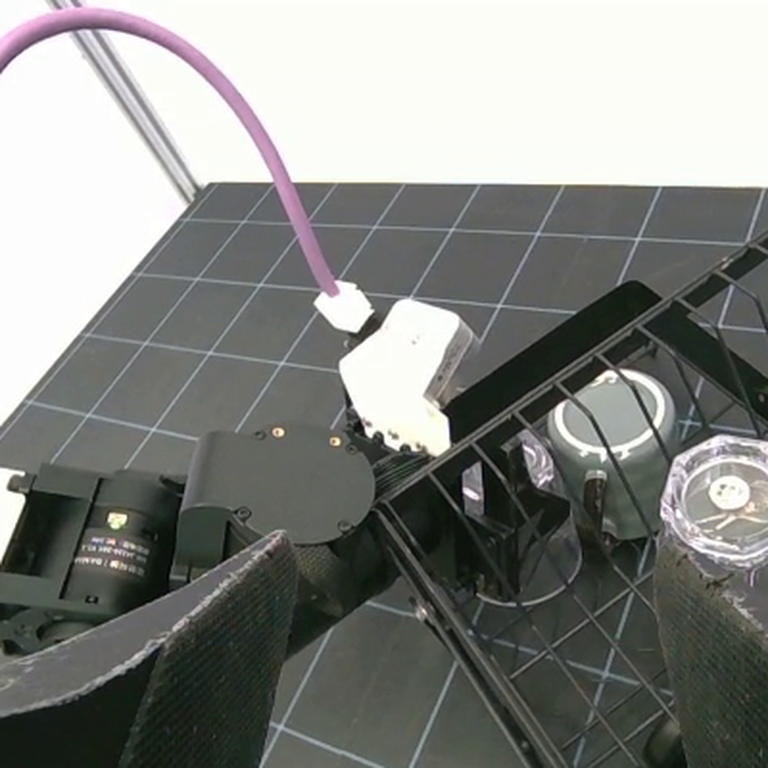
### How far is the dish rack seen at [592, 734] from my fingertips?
About 377 millimetres.

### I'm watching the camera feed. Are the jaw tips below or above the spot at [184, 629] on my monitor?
Above.

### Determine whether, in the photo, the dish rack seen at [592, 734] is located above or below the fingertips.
Below.

